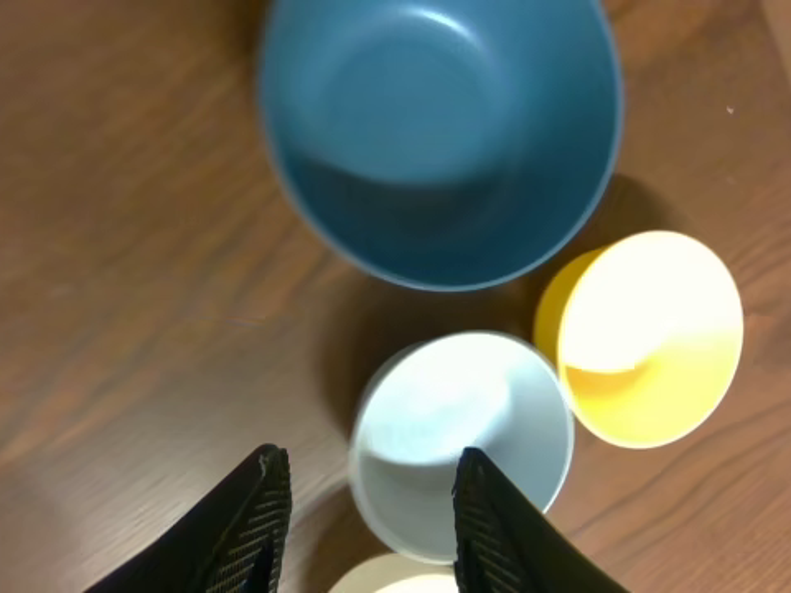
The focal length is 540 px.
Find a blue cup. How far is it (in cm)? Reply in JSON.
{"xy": [442, 101], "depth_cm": 29.2}
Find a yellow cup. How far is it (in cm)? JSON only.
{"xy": [640, 318], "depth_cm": 33.3}
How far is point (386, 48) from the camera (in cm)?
28.2
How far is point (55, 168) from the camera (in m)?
0.25
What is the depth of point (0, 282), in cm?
25.2
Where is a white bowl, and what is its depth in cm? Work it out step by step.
Pixel: (463, 392)
Edge pixels: (355, 496), (559, 385)
Apparent size = √((559 - 355)² + (496 - 385)²) = 232 px
Real size ≈ 12.5 cm
Depth = focal length · real size / apparent size = 540 · 12.5 / 232 = 29.1 cm
